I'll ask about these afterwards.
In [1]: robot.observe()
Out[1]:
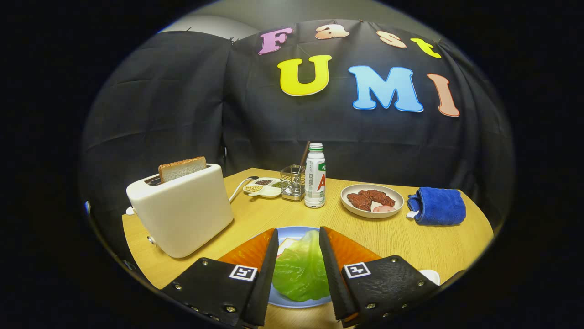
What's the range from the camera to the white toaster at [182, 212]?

I'd estimate 195 millimetres.

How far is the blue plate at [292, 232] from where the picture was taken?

Maybe 279 millimetres.

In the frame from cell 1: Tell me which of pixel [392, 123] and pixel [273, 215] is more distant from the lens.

I think pixel [392, 123].

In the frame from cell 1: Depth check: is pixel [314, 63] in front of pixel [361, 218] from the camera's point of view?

No.

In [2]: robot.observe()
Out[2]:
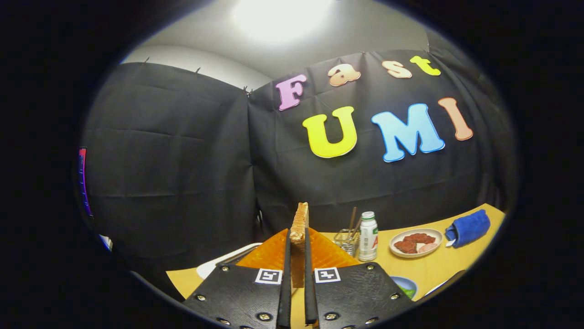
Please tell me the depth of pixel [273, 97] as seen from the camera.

That's 1056 millimetres.

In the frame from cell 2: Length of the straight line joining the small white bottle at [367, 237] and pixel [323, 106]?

About 836 millimetres.

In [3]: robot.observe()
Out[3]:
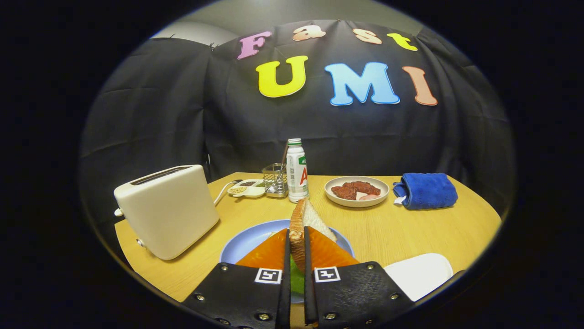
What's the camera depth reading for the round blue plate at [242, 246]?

Looks like 222 millimetres.

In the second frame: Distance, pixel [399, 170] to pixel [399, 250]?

432 millimetres or so.

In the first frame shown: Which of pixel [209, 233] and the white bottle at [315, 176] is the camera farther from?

The white bottle at [315, 176], I'd say.

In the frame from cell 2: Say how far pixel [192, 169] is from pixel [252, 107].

approx 772 millimetres

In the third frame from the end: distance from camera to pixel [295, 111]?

The camera is 726 millimetres from pixel [295, 111].

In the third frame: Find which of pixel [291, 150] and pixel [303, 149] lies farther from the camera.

The more distant is pixel [303, 149].

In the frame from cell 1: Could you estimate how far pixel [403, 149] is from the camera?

Roughly 551 millimetres.

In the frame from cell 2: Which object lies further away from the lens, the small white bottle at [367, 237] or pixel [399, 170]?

It's pixel [399, 170].

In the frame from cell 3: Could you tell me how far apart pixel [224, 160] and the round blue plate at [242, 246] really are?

Looks like 835 millimetres.

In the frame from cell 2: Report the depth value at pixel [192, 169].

Approximately 696 millimetres.

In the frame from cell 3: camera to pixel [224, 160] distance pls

Around 924 millimetres.

